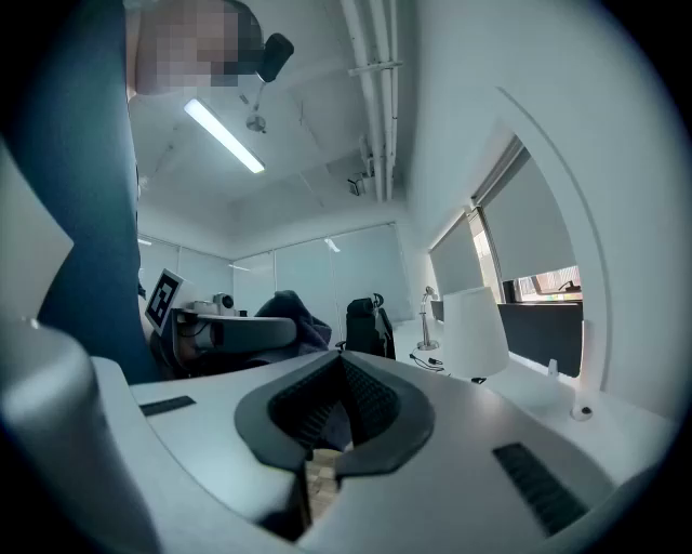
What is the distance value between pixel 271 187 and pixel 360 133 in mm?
2369

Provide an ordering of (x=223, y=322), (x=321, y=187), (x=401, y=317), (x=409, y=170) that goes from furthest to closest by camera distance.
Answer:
(x=321, y=187) → (x=401, y=317) → (x=409, y=170) → (x=223, y=322)

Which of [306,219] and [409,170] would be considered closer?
[409,170]

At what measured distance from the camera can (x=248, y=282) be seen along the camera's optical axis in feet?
11.452

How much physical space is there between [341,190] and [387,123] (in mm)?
1887

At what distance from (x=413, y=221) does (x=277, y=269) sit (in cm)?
281.0

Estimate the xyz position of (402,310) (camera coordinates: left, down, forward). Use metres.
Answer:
(-0.940, 0.595, 2.565)

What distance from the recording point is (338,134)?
2198mm

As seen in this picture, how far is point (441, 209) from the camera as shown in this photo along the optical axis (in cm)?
135.0

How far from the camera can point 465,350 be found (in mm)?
272

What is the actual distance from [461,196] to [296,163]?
295.3 cm

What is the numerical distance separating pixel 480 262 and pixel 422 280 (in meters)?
1.457

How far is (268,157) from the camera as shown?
248.1cm

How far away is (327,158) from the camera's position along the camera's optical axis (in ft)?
8.834

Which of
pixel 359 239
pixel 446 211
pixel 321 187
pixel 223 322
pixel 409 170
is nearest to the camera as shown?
pixel 223 322

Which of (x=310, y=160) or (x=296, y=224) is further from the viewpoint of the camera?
(x=296, y=224)

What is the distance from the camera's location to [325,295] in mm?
2941

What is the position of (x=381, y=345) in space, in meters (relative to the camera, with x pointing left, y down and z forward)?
(-0.456, 0.920, 1.966)

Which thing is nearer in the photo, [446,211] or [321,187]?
[446,211]

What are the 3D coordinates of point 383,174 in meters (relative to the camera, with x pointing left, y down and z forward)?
(-0.576, -1.509, 2.236)

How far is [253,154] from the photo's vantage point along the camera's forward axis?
1530 millimetres

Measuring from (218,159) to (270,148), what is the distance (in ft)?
3.405

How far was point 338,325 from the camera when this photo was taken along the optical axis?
2809 millimetres
